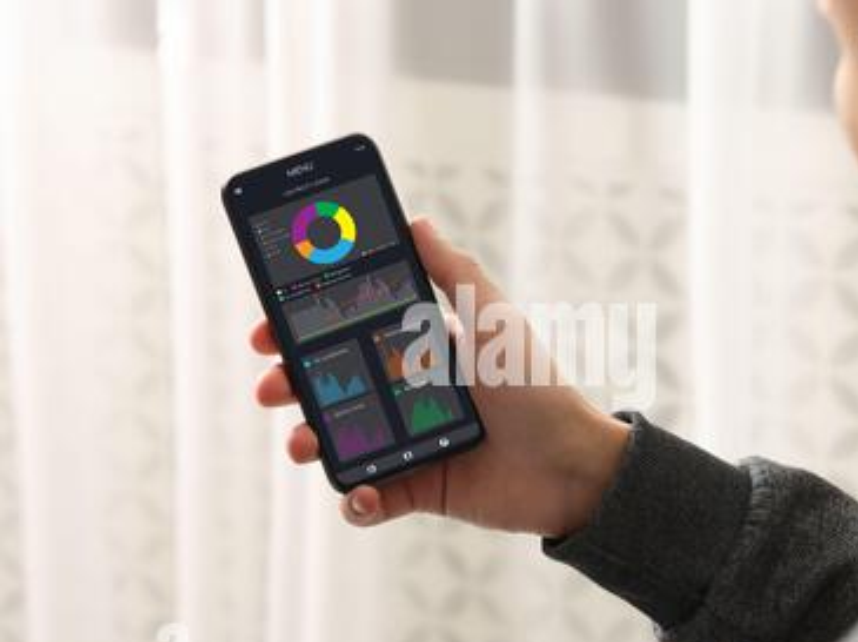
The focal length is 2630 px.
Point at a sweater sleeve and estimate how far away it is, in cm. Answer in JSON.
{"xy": [732, 556], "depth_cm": 113.6}
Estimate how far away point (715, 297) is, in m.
1.596
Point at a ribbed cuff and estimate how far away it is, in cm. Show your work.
Position in the image: (659, 525)
Edges: (619, 596), (704, 452)
Size in pixels = sqrt((704 - 619)^2 + (596 - 452)^2) = 167 px
Real size ≈ 7.2 cm
Distance from the camera = focal length * real size / size in pixels = 2630 * 7.2 / 167 = 113.4 cm
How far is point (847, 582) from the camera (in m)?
1.140
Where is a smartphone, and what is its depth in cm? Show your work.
Position in the image: (351, 313)
Edges: (290, 158), (412, 469)
Size in pixels = sqrt((412 - 290)^2 + (469 - 158)^2) = 334 px
Real size ≈ 15.5 cm
Distance from the camera = focal length * real size / size in pixels = 2630 * 15.5 / 334 = 122.1 cm
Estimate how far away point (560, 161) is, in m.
1.612
